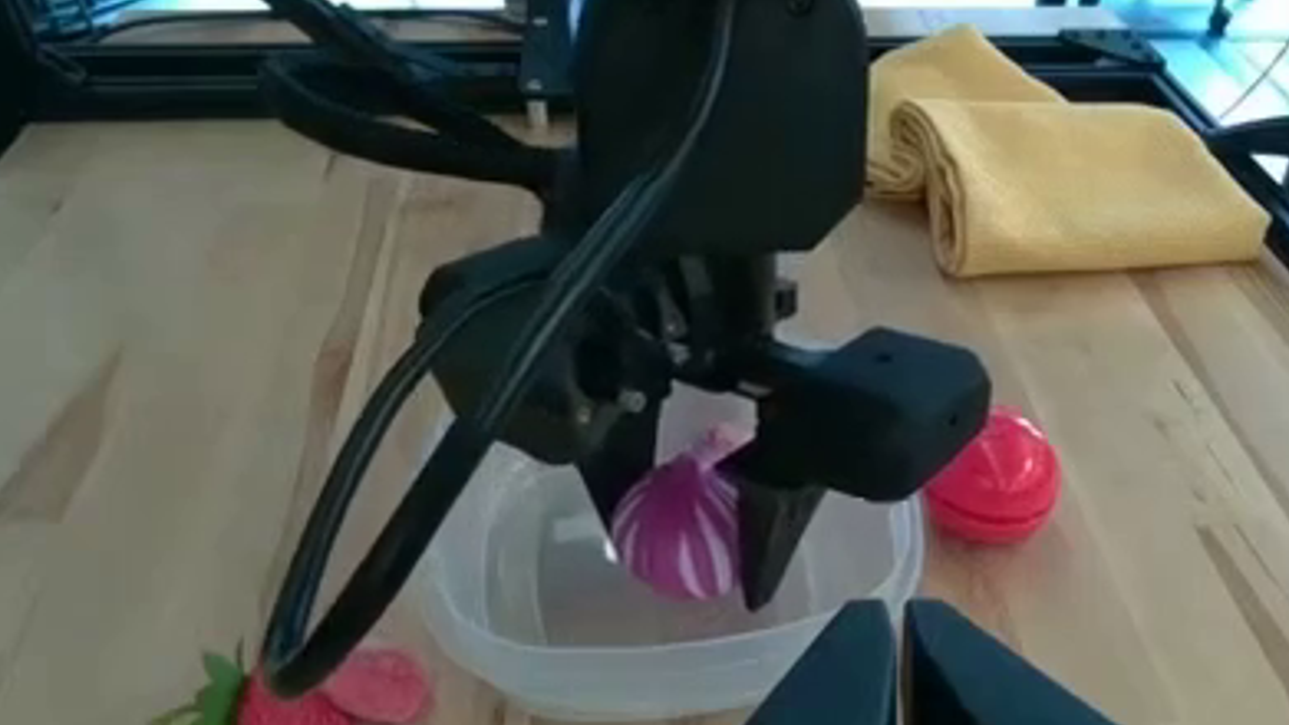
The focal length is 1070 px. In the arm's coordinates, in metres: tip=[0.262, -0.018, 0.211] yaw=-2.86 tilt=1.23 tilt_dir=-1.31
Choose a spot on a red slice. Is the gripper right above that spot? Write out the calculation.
Red slice: pixel (377, 687)
Where the gripper would land: below the image
Error right in the image ~ -0.143 m
Error up in the image ~ 0.151 m
Image right, in the arm's axes = (cos(yaw), sin(yaw)) = (cos(-2.86), sin(-2.86)) = (-0.961, -0.278)
Image up, in the arm's axes = (-sin(yaw), cos(yaw)) = (0.278, -0.961)
Move = error right * image right + error up * image up = -0.143 * (-0.961, -0.278) + 0.151 * (0.278, -0.961) = (0.179, -0.105) m
Goal = tip + move = (0.262, -0.018) + (0.179, -0.105) = (0.441, -0.123) m
Length of the move = sqrt(0.179**2 + (-0.105)**2) = 0.208 m
Lined up (within 0.02 m)? 0.208 >= 0.02, so no
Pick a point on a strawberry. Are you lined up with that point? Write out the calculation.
Strawberry: pixel (239, 720)
Where the gripper would land: below the image
Error right in the image ~ -0.181 m
Error up in the image ~ 0.134 m
Image right, in the arm's axes = (cos(yaw), sin(yaw)) = (cos(-2.86), sin(-2.86)) = (-0.961, -0.278)
Image up, in the arm's axes = (-sin(yaw), cos(yaw)) = (0.278, -0.961)
Move = error right * image right + error up * image up = -0.181 * (-0.961, -0.278) + 0.134 * (0.278, -0.961) = (0.211, -0.078) m
Goal = tip + move = (0.262, -0.018) + (0.211, -0.078) = (0.473, -0.096) m
Length of the move = sqrt(0.211**2 + (-0.078)**2) = 0.225 m
Lined up (within 0.02 m)? 0.225 >= 0.02, so no
